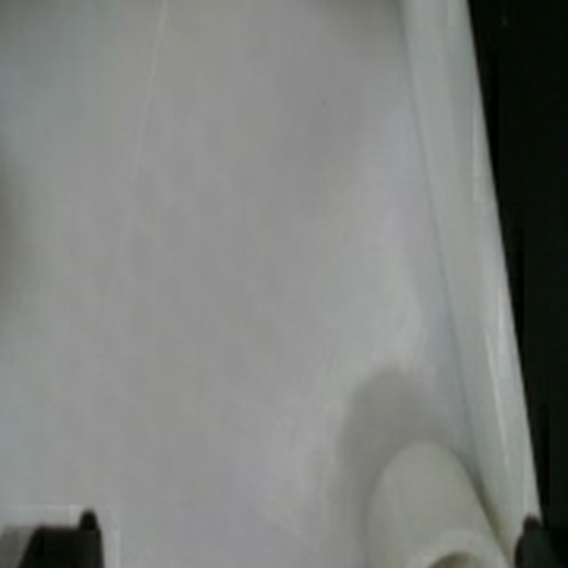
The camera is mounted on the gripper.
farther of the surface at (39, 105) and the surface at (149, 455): The surface at (149, 455)
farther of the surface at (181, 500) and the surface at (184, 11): The surface at (181, 500)
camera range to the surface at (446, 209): 13.2 centimeters
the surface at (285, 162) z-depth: 13.2 centimeters
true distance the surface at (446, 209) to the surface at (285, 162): 4.3 centimeters
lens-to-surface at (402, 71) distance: 13.0 centimeters
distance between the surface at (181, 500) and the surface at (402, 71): 9.3 centimeters
